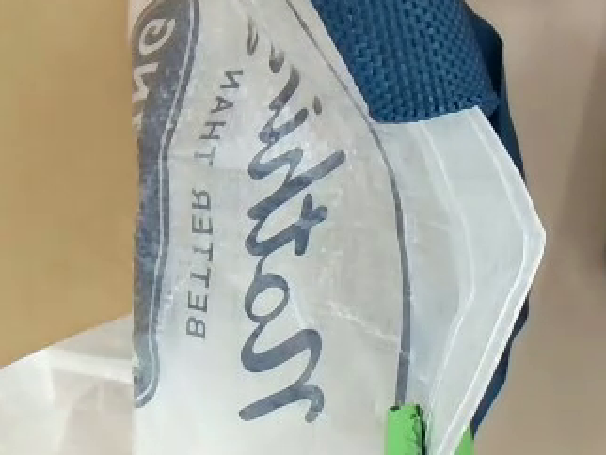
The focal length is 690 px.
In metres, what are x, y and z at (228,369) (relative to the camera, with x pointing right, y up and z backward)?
(-0.017, -0.032, -0.153)

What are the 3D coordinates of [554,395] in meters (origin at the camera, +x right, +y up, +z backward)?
(0.121, -0.080, -0.310)

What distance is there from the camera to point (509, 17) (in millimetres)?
287

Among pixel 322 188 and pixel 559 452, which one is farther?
pixel 559 452

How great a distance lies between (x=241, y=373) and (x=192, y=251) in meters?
0.030

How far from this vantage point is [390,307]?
0.423ft

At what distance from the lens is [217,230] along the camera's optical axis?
15.0cm

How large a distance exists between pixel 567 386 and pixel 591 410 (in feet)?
0.060

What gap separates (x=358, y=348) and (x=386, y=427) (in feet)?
0.058

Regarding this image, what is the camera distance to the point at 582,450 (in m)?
0.309

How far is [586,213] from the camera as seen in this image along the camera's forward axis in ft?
0.956

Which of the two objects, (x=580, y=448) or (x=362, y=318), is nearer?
(x=362, y=318)

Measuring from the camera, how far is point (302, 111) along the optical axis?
0.139 metres

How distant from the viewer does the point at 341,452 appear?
138mm

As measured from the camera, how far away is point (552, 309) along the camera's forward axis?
0.303 metres

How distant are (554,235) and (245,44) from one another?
202 millimetres
